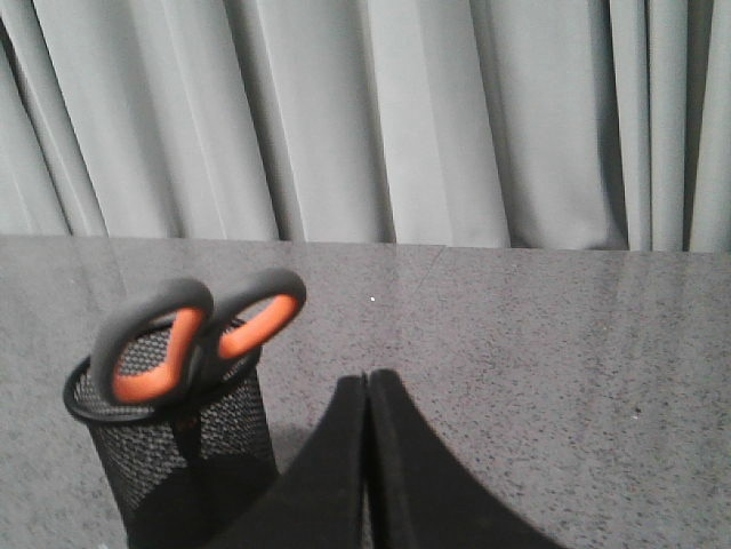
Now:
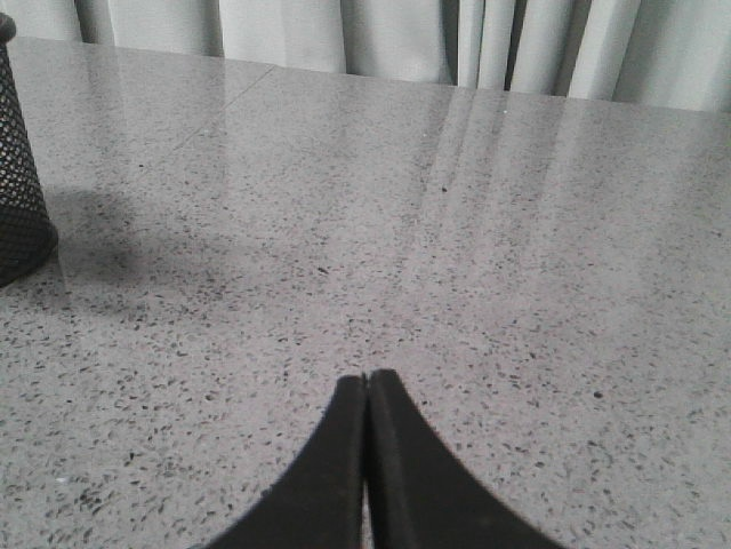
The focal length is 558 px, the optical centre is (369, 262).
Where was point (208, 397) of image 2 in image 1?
out of view
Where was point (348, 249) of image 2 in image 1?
[549, 504]
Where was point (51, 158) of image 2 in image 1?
[271, 388]
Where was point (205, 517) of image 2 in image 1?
out of view
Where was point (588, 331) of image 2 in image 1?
out of view
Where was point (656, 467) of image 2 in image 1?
out of view
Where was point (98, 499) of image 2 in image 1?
out of view
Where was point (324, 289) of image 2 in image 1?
out of view
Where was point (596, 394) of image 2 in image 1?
out of view
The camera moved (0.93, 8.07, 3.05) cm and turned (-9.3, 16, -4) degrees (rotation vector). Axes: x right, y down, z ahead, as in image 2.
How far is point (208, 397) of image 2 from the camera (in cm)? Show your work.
Same point in image 1: out of view, so can't triangulate
Depth by eye ≈ 19.0 cm
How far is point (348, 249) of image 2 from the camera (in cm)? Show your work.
Same point in image 1: (549, 504)
Lens distortion: small
Without the rotation = (549, 504) rotated by (9.3, -16, 4) degrees = (370, 400)
Shift in y = 400 - 249 = 151 px
Pixels from centre = 400 - 262 = 138 px
Depth = (focal length × move down - pixels from centre × move ahead) / shift = (558 × 8.07 - 138 × 3.05) / 151 = (4503.06 - 420.9) / 151 = 4082.16 / 151 = 27.0 cm
